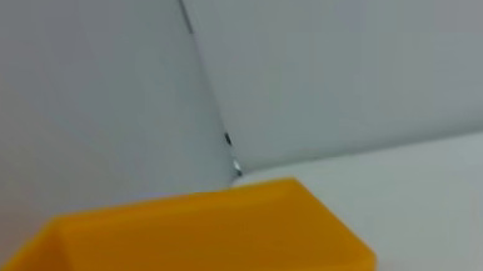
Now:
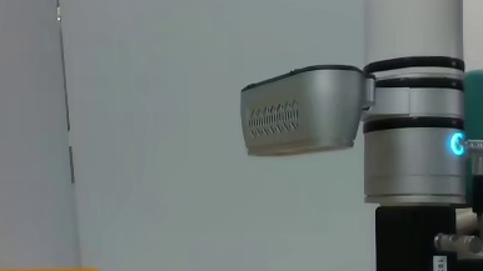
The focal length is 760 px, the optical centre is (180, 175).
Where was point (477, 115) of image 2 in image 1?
out of view
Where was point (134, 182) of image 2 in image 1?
[264, 20]
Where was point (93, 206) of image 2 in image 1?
[222, 57]
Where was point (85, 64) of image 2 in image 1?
out of view
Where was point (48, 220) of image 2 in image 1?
[181, 88]
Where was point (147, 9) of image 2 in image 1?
out of view
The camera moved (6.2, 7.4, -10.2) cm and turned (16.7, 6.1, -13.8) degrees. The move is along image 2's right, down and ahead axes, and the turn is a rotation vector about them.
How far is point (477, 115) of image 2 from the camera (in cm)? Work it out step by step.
Same point in image 1: out of view, so can't triangulate
Estimated depth ~ 176.1 cm
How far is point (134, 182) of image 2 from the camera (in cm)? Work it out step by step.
Same point in image 1: (264, 20)
Lens distortion: small
With the camera's turn undone = (264, 20) rotated by (-16.7, -6.1, 13.8) degrees = (190, 257)
Parallax in y = 257 - 182 = 75 px
Pixels from centre = 257 - 175 = 82 px
Depth = (focal length * move down - pixels from centre * move ahead) / parallax = (760 * 7.4 - 82 * (-10.2)) / 75 = (5624 - (-836.4)) / 75 = 6460.4 / 75 = 86.1 cm
